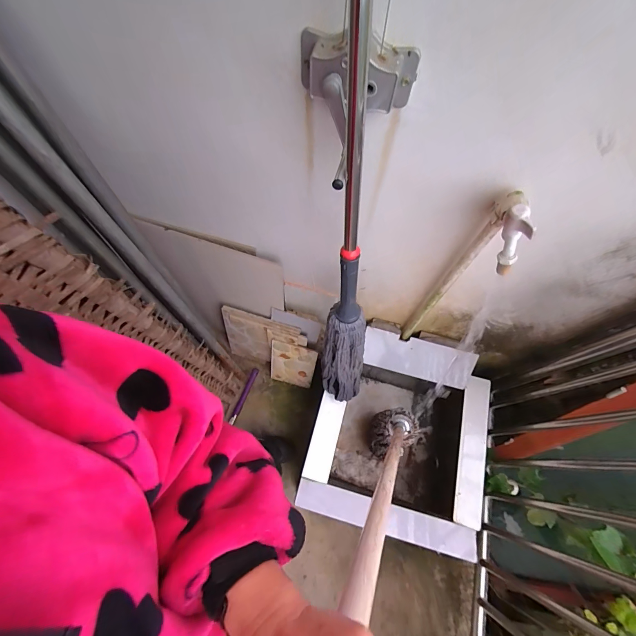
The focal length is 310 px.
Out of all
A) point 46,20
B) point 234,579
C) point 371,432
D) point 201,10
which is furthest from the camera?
point 371,432

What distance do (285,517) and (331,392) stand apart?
669 millimetres

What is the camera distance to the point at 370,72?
342 mm

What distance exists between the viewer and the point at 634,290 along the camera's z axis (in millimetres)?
556

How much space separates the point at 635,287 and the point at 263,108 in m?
0.689

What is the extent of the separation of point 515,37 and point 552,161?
158 mm

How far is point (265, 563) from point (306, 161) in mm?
581

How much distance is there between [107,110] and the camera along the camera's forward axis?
1.753 feet

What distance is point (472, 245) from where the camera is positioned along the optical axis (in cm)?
55.4

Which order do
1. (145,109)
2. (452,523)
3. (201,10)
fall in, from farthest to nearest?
(452,523) → (145,109) → (201,10)

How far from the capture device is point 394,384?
1.138 meters

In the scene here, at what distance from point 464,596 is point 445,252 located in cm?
103.0

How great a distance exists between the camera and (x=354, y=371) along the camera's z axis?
814mm

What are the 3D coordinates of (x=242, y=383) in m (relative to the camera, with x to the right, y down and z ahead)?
(-0.263, 0.228, 1.099)

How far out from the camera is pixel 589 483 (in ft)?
2.712

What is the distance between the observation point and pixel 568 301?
24.92 inches

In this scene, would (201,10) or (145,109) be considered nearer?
(201,10)

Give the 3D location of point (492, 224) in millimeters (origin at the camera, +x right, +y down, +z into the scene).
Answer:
(277, -149, 499)

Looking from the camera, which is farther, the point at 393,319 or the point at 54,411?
the point at 393,319

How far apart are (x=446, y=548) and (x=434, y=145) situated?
94.7 centimetres

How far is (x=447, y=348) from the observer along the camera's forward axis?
931 millimetres

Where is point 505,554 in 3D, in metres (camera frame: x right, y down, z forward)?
(0.756, 0.956, 1.270)

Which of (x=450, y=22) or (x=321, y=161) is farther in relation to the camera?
(x=321, y=161)
